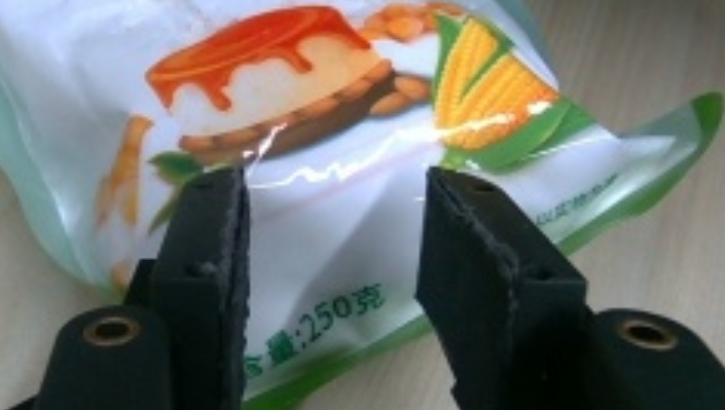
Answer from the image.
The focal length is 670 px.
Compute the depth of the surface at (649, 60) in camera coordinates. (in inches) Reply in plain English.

The camera is separated from the surface at (649, 60) by 8 in.

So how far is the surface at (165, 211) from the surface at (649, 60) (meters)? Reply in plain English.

The distance of the surface at (165, 211) from the surface at (649, 60) is about 0.17 m.

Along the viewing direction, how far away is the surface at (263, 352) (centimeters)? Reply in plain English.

Along the camera's viewing axis, the surface at (263, 352) is 11 cm out.

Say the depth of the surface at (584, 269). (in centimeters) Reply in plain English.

The z-distance from the camera to the surface at (584, 269) is 17 cm.

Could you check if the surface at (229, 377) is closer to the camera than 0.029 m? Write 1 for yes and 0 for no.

0

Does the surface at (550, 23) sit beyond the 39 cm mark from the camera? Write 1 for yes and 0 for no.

0

